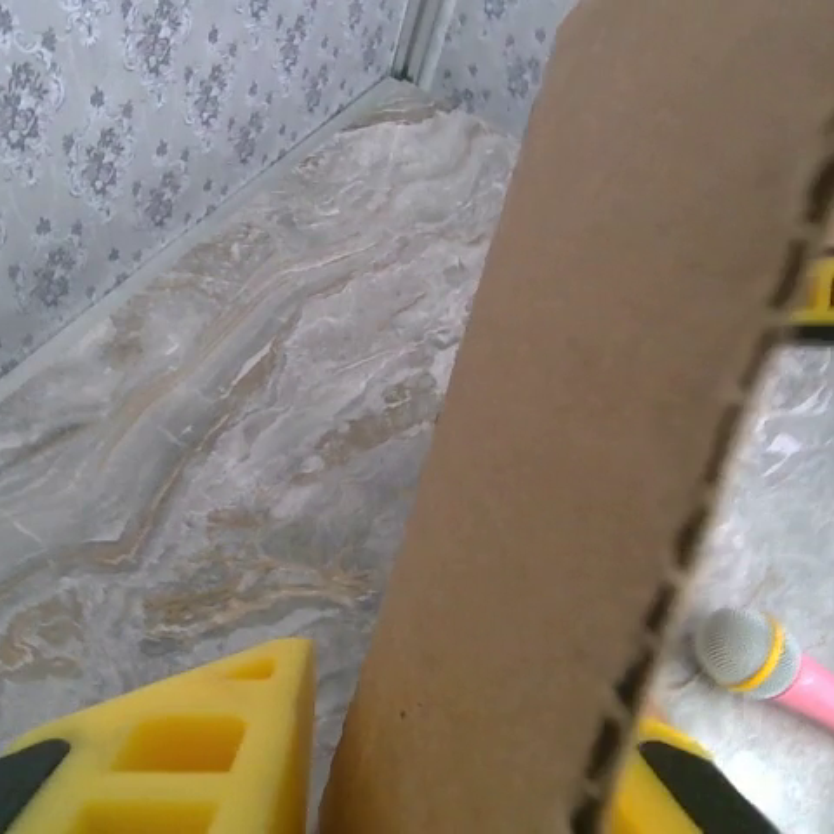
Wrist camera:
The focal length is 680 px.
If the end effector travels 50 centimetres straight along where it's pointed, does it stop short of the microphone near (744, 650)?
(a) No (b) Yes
a
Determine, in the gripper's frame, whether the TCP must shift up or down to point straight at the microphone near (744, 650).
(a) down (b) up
a
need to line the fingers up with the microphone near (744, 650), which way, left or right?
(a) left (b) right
b
